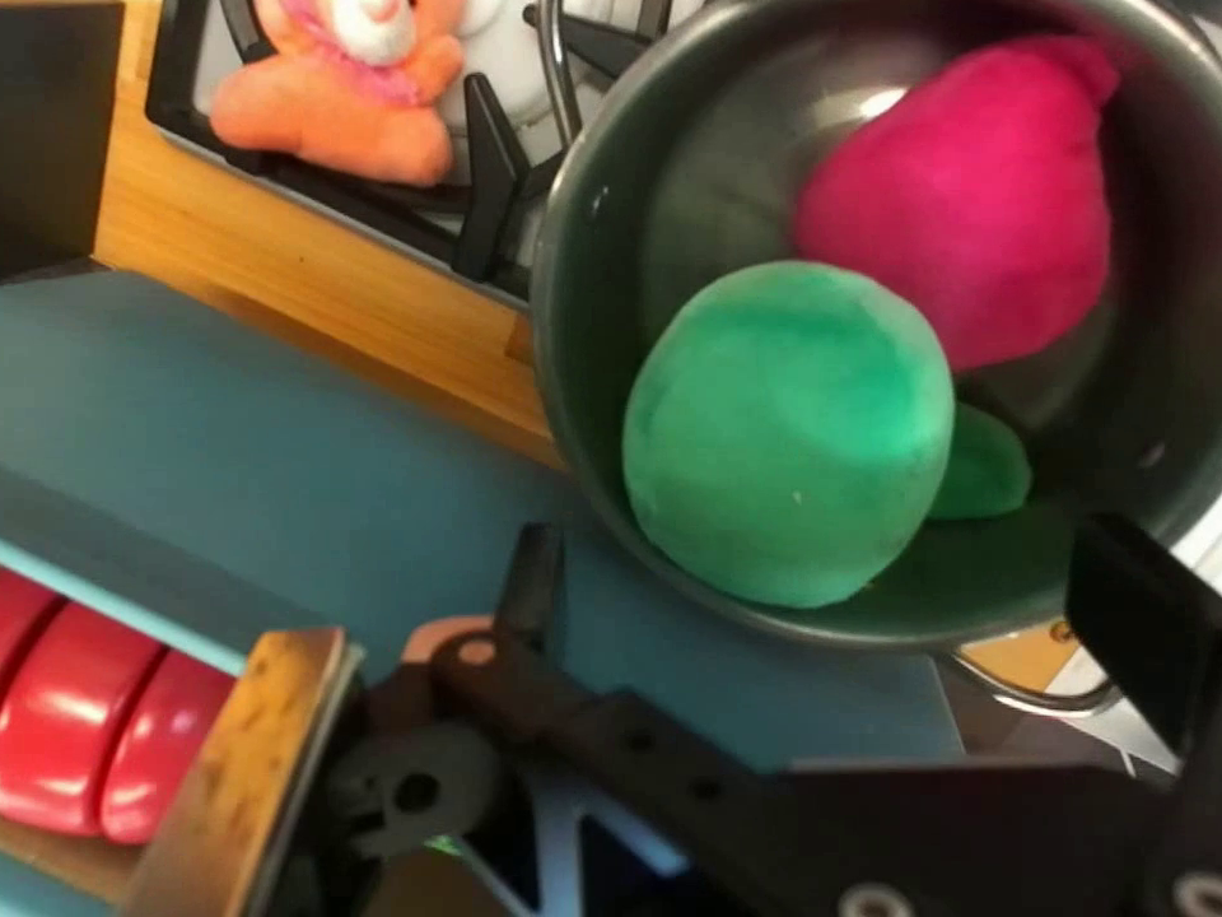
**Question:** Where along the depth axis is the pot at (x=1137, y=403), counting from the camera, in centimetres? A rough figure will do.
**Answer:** 20 centimetres

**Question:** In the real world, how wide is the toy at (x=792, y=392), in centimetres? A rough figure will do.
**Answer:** 6 centimetres

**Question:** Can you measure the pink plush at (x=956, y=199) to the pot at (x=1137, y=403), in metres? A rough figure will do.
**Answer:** 0.07 metres

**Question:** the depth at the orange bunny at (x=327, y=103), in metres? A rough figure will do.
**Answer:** 0.22 metres

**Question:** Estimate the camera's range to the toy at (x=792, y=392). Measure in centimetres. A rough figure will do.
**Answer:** 16 centimetres

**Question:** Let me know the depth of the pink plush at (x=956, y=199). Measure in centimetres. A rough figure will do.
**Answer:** 17 centimetres

